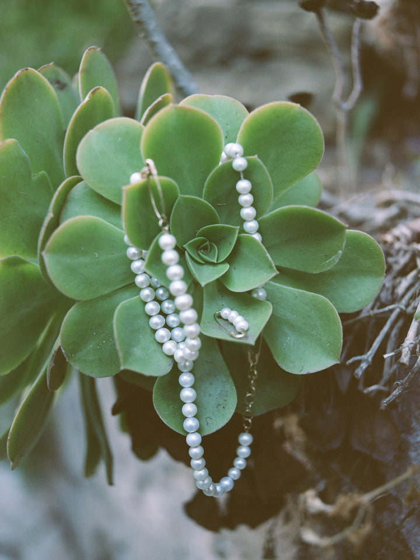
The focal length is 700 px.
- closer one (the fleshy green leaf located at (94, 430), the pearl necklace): the pearl necklace
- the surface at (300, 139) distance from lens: 0.25 m
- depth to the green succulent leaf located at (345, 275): 0.27 m
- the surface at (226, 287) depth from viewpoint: 0.26 m
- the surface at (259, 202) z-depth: 0.26 m
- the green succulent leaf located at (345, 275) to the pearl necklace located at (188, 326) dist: 0.07 m
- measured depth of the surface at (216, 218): 0.26 m
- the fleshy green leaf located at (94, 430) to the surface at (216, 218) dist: 0.12 m
